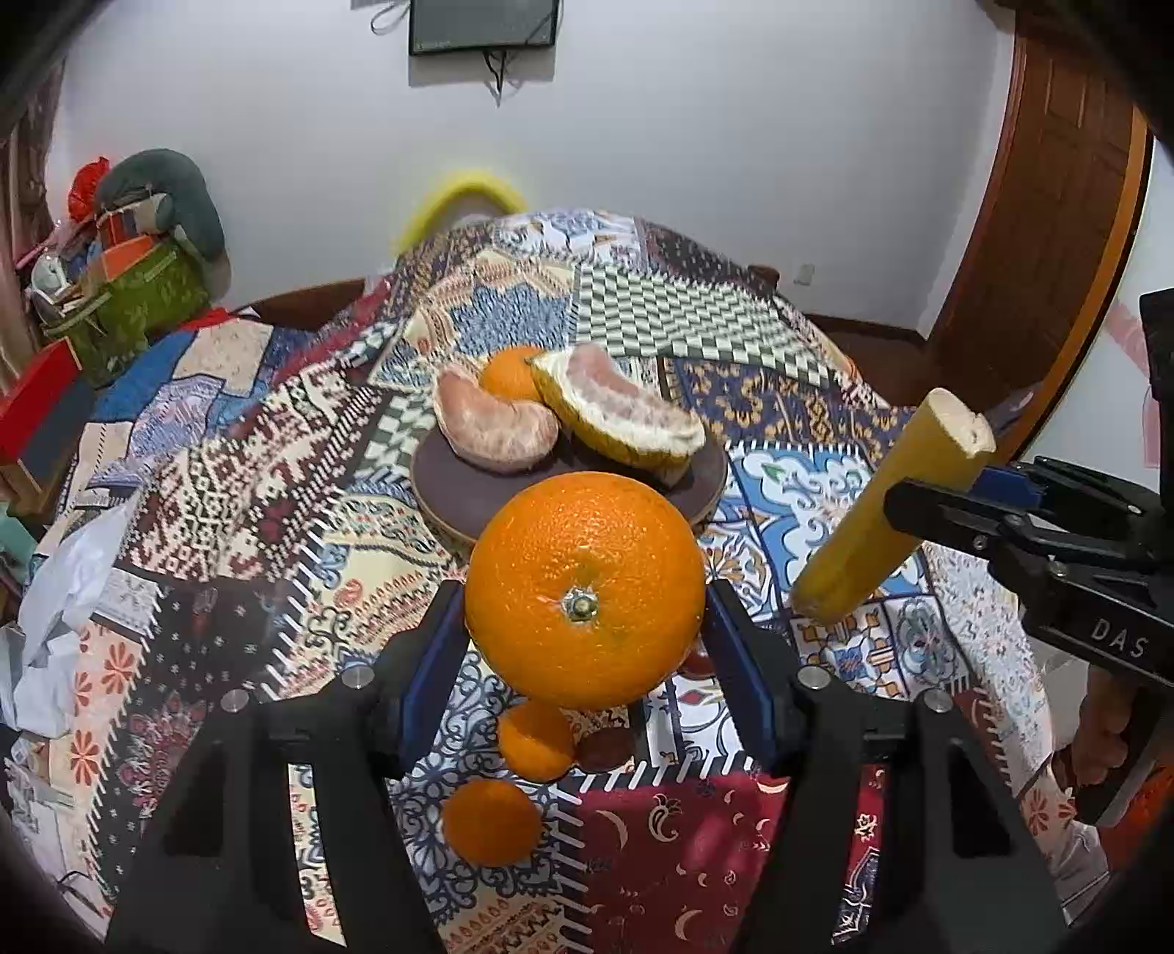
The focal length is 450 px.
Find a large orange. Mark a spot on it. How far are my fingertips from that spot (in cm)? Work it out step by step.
Where the fingertips would meet: pixel (587, 590), depth ~ 13.1 cm
Large orange: pixel (585, 588), depth ~ 9.5 cm
Ahead = object depth - fingertip depth = 9.5 - 13.1 = -3.6 cm
Right of the fingertips ~ 0.0 cm
Down from the fingertips ~ -1.0 cm
Straight-line distance = sqrt(ahead**2 + right**2 + down**2) = sqrt((-3.6)**2 + 0.0**2 + (-1.0)**2) = 3.7 cm
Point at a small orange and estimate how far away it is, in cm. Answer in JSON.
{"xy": [507, 379], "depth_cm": 28.7}
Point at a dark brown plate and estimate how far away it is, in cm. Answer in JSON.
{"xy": [458, 494], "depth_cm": 24.8}
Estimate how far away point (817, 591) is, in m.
0.169
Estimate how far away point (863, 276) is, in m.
1.546
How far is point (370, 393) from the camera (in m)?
0.319
